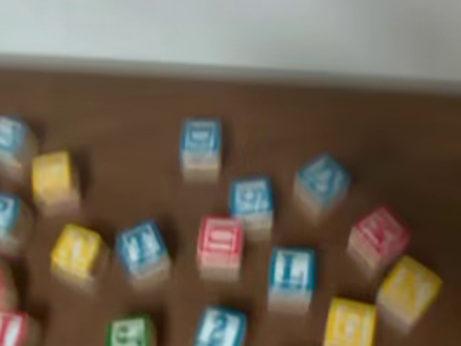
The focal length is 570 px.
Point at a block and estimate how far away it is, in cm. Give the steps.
Pixel: (409, 290)
Edges: (386, 280), (426, 308)
Size in the image = sqrt((426 - 386)^2 + (308 - 280)^2) = 49 px
True size ≈ 3.1 cm
Distance = focal length * true size / size in the image = 570 * 3.1 / 49 = 36.1 cm
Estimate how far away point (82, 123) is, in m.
0.507
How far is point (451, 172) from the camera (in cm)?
45.3
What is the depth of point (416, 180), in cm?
45.2
